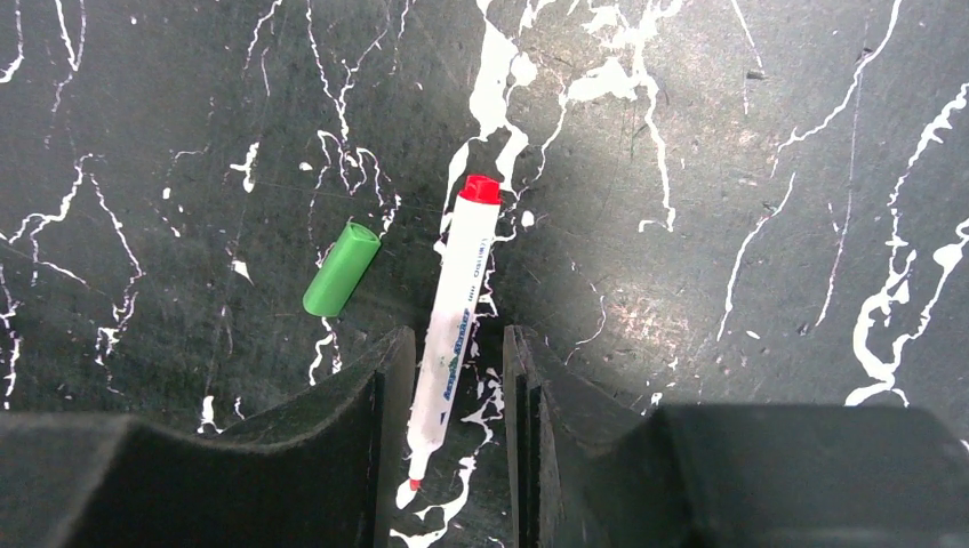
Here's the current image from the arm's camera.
<question>Determine the physical width of the white pen. Tell me briefly.</question>
<answer>Close to 14 mm.</answer>
<question>If I'm looking through this camera, how far away is the white pen? Tell me briefly.</question>
<answer>144 mm.</answer>
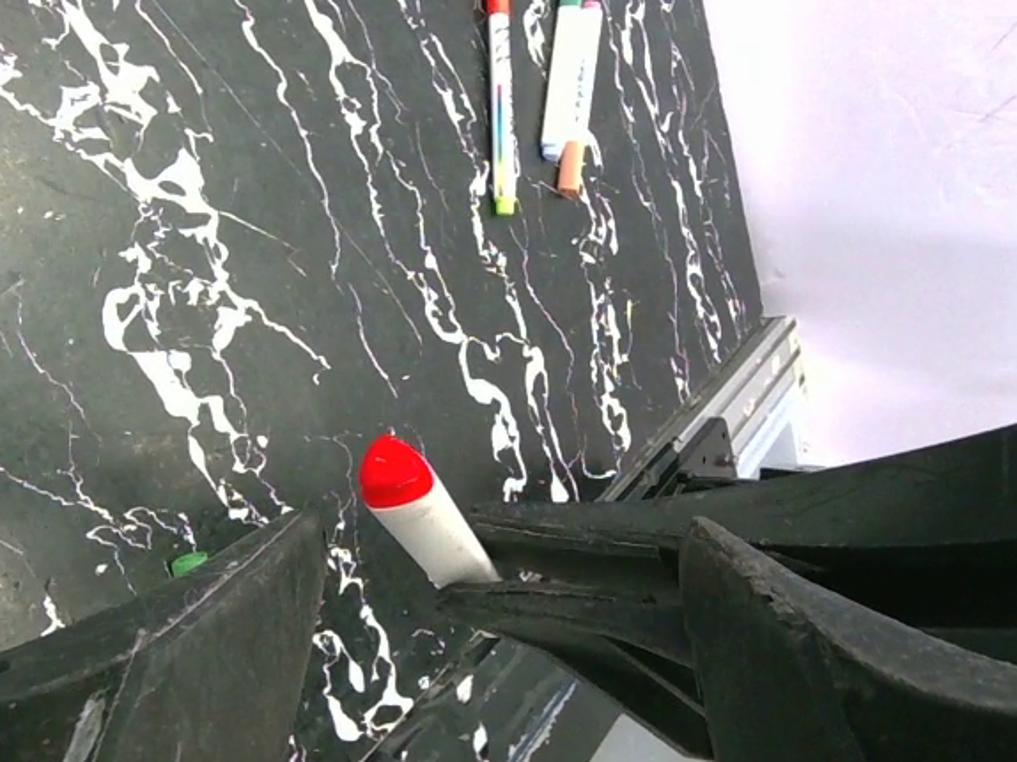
<question>Determine the physical width of the short red plastic cap located at (392,470). Tell me briefly.</question>
<answer>Close to 12 mm.</answer>
<question>If I'm looking through this camera, how far away is the short red plastic cap located at (392,470)? Tell me briefly.</question>
<answer>131 mm.</answer>
